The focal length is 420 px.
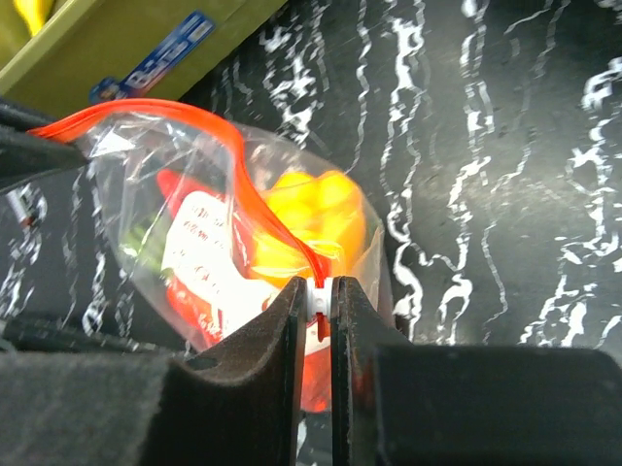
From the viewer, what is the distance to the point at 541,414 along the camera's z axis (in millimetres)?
30

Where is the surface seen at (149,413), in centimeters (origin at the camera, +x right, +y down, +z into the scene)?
(-1.2, 1.3, 3.2)

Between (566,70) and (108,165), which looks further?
(566,70)

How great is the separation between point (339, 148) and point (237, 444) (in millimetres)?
343

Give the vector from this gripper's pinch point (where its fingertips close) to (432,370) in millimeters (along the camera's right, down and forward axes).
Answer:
(6, -8, -117)

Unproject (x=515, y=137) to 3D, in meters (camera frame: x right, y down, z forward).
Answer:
(0.162, -0.076, 0.321)

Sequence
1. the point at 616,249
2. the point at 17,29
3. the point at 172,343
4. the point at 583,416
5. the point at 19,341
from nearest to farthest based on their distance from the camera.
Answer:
the point at 583,416, the point at 616,249, the point at 172,343, the point at 17,29, the point at 19,341

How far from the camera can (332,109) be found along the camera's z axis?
1.257ft

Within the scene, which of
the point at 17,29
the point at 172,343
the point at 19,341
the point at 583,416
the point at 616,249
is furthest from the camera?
the point at 19,341

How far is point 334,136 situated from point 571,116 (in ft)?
0.632

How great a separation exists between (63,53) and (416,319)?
1.074 feet

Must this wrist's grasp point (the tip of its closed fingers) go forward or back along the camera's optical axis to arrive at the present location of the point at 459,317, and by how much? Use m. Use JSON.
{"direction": "forward", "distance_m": 0.182}

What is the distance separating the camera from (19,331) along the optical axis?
525mm

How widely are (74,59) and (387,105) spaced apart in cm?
24.1

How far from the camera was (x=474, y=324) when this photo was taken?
32.7 cm

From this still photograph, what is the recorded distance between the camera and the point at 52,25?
11.08 inches

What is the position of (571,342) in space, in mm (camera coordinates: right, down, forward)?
(196, 82, 298)

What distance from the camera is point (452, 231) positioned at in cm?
33.7

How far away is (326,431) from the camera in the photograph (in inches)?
14.72

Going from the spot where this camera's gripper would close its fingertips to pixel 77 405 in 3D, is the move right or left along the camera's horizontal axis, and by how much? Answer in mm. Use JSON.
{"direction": "left", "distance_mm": 21}

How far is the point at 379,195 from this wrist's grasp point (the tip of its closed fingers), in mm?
226

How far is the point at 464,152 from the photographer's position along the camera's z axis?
1.102 feet

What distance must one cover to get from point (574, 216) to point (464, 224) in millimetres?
81

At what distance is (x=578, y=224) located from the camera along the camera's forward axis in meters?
0.300

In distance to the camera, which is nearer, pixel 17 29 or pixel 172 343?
pixel 172 343

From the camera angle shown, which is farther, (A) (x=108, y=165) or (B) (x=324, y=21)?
(B) (x=324, y=21)

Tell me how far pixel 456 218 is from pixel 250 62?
251mm
